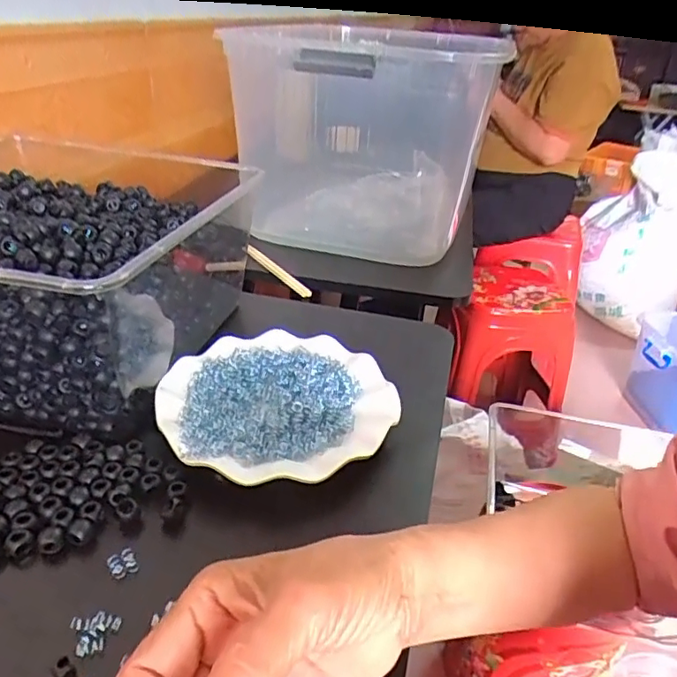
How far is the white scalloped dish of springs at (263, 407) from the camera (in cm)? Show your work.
Edge pixels: (155, 416), (401, 404)
Physical size ≈ 20.1 cm
Size in the image = √((401 - 155)² + (416 - 404)²) = 246 px
Focal length ≈ 560 px
Distance = focal length · physical size / size in the image = 560 · 20.1 / 246 = 45.8 cm
